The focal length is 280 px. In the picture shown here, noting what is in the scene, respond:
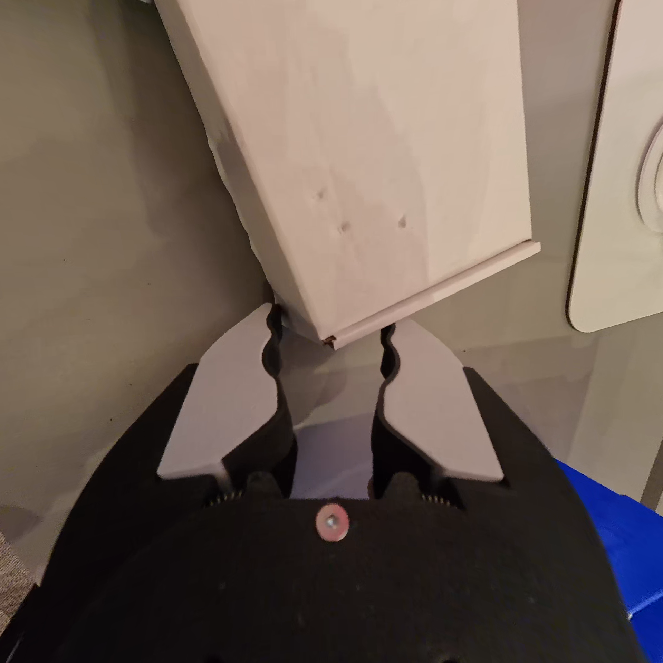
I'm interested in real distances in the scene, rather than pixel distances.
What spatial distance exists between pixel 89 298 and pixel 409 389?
14.0 centimetres

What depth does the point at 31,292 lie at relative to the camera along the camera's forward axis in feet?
0.38

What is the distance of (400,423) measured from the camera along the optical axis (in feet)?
0.23

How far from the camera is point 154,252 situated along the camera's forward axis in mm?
126

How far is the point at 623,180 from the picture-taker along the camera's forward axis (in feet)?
0.63

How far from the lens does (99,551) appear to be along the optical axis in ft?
0.16

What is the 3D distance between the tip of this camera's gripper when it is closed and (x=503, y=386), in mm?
166

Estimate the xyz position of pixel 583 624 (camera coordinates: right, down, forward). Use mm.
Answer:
(37, 43, 41)

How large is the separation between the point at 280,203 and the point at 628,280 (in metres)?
0.29

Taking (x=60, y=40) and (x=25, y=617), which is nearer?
(x=60, y=40)

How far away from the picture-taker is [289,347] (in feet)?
0.52

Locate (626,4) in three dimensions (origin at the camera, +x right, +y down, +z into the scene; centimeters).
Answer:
(16.4, -18.2, 15.5)

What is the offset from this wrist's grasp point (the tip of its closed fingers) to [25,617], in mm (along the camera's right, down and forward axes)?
(-532, 507, 340)

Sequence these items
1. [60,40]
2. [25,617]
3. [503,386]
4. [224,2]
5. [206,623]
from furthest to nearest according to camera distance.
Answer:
[25,617]
[503,386]
[60,40]
[224,2]
[206,623]

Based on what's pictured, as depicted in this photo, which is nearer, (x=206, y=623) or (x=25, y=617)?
(x=206, y=623)

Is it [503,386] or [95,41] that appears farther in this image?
[503,386]

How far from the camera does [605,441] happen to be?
29.0cm

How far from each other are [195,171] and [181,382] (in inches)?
3.73

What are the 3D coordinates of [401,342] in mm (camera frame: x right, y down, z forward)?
(25, 4, 101)

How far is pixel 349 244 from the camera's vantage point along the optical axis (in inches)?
3.75

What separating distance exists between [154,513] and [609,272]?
1.003 ft

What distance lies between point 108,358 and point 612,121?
1.050 ft

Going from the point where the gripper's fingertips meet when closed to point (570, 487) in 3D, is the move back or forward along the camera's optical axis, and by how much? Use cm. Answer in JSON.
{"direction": "back", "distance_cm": 8.4}

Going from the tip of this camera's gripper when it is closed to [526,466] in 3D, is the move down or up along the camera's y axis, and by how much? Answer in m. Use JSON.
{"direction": "down", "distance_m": 0.041}

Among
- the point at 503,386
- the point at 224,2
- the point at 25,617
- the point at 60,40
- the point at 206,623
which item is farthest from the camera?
the point at 25,617

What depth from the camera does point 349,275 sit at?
0.323 feet

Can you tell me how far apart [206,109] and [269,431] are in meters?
0.10
